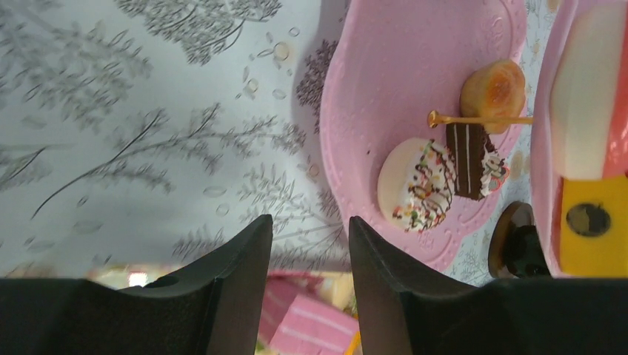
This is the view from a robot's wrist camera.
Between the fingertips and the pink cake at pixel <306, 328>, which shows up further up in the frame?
the fingertips
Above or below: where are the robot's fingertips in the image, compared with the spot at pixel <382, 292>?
above
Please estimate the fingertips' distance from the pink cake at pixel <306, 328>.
about 7 cm
